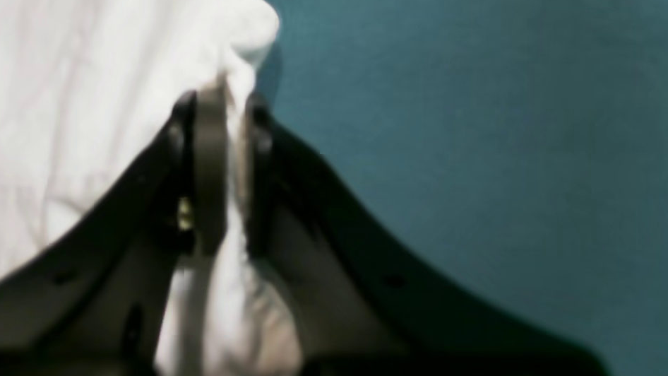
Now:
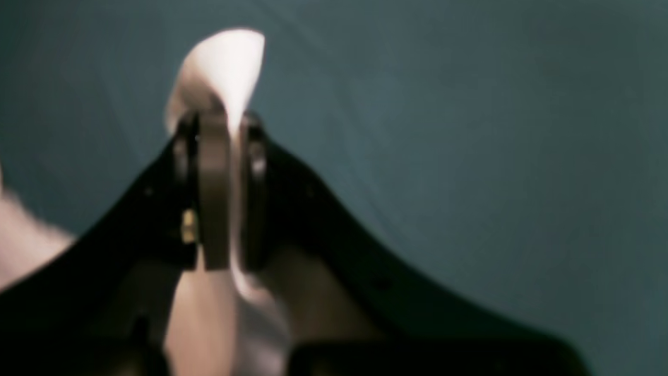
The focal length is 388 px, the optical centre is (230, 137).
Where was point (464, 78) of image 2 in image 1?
hidden
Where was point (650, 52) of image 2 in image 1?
[467, 126]
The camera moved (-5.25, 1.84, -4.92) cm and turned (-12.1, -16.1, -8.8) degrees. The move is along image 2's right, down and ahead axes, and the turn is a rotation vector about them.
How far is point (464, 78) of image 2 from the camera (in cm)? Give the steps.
Same point in image 1: hidden, so can't triangulate
Depth by eye ≈ 16.2 cm
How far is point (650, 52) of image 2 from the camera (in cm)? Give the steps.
Same point in image 1: (467, 126)
Lens distortion: too large to triangulate
Depth by eye ≈ 13.0 cm
